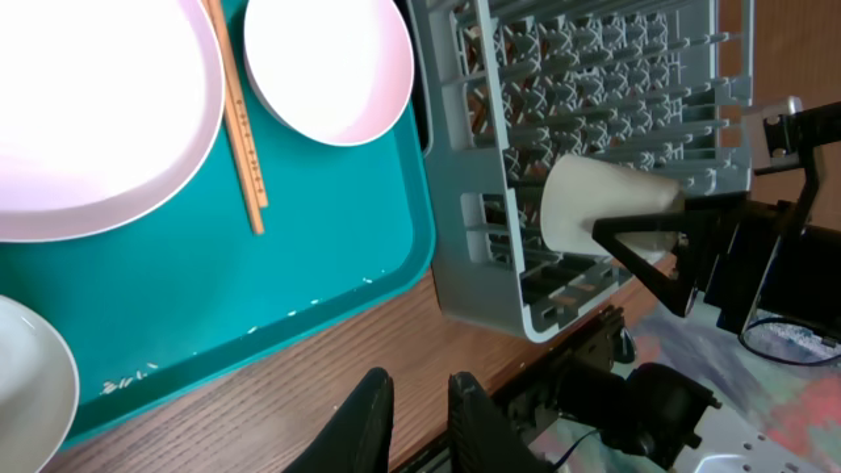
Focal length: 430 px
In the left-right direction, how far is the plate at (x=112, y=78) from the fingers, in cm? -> Left 17.9 centimetres.
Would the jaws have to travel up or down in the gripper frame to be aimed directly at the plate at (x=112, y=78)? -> Up.
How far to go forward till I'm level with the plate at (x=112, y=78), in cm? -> 18.9 centimetres.
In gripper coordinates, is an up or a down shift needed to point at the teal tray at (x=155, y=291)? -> Down.
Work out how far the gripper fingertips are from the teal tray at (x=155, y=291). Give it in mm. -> 245 millimetres.
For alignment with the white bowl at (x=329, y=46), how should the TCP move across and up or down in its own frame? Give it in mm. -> Left 68 millimetres, up 61 millimetres.
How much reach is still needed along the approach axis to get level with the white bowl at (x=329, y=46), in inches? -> 10.7 inches.
